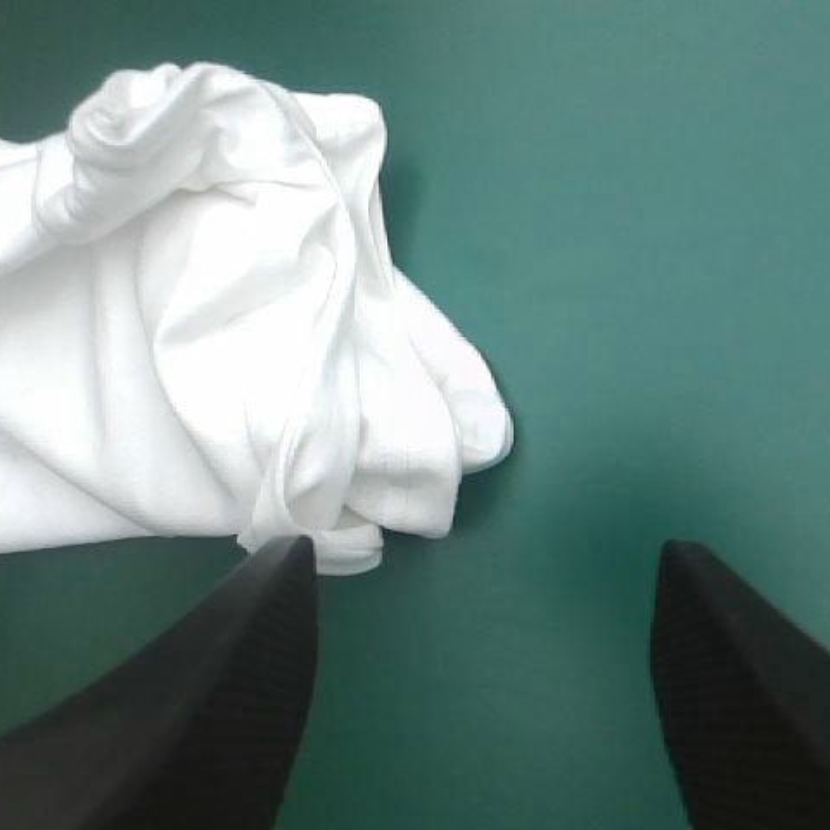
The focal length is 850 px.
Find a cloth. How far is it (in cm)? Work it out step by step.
Pixel: (178, 341)
Endpoints: (217, 66), (217, 535)
Apparent span = 535 − 66 = 469 px
True span ≈ 14.1 cm
Depth = focal length × true span ÷ apparent span = 850 × 14.1 ÷ 469 = 25.6 cm
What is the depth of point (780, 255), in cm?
26.9
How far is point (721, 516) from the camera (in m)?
0.261
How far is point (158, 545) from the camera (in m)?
0.297
